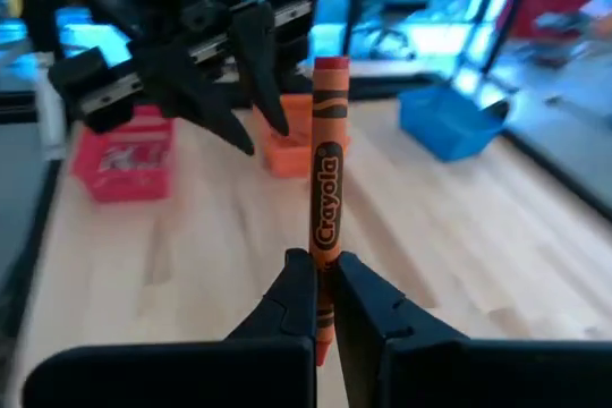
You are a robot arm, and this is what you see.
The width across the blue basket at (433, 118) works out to 16.0 cm.
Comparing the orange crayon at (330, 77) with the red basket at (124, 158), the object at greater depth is the red basket.
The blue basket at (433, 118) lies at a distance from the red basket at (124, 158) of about 47.4 cm.
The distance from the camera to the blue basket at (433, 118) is 58.9 cm.
